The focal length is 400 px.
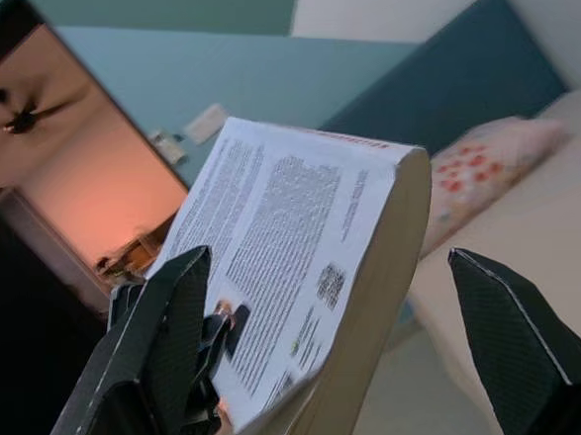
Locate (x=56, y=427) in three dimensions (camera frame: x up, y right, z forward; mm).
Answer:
(-32, -35, 62)

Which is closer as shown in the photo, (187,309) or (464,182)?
(187,309)

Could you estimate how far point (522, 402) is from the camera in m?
0.076

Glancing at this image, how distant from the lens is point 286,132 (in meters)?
0.269

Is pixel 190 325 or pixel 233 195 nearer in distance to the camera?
pixel 190 325

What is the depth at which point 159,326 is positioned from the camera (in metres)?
0.075

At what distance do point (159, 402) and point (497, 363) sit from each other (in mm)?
69

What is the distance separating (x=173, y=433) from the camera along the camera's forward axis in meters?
0.077

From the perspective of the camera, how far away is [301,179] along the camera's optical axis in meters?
0.211

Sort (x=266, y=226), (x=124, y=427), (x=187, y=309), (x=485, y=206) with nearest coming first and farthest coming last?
(x=124, y=427)
(x=187, y=309)
(x=266, y=226)
(x=485, y=206)

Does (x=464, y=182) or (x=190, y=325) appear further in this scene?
(x=464, y=182)

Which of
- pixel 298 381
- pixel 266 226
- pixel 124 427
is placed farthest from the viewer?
pixel 266 226

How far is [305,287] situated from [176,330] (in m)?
0.105

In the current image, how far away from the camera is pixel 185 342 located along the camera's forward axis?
8.9 centimetres

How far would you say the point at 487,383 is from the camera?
94mm

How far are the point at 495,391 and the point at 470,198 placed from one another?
33.10 inches

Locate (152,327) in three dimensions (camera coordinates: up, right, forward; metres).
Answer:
(-0.020, -0.025, 0.074)

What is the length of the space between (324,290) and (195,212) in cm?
17.0

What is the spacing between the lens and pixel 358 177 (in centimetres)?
20.4

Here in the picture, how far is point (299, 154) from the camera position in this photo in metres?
0.254

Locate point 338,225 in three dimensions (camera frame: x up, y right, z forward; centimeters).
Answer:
(-0.4, 2.2, 18.2)

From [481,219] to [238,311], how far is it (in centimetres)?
77.9
